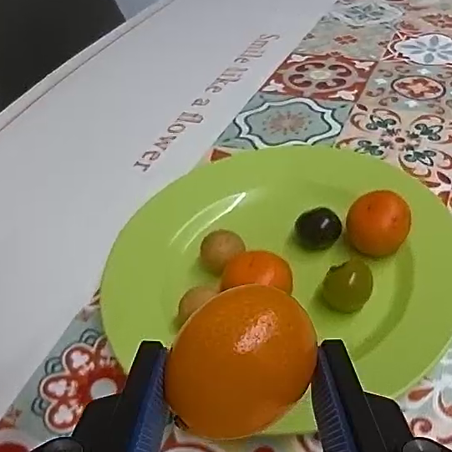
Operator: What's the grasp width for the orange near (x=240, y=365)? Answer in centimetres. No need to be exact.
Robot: Close to 4 centimetres.
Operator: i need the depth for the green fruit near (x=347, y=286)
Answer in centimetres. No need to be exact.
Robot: Depth: 27 centimetres.
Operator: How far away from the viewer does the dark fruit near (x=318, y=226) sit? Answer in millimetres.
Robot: Maybe 311 millimetres.
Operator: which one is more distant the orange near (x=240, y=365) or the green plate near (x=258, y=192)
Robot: The green plate is more distant.
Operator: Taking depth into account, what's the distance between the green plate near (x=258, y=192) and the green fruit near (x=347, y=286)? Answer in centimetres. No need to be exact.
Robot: They're about 12 centimetres apart.
